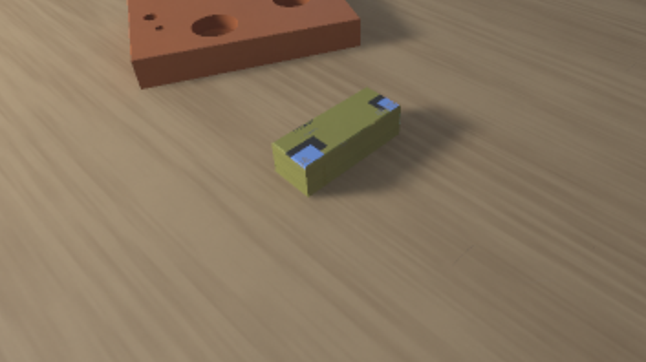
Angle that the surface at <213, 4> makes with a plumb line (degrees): 90
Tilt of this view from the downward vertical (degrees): 44
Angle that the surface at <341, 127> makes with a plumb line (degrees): 90
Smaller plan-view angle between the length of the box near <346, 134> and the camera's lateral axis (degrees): 42
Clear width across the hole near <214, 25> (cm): 4
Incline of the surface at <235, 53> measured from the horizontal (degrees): 90
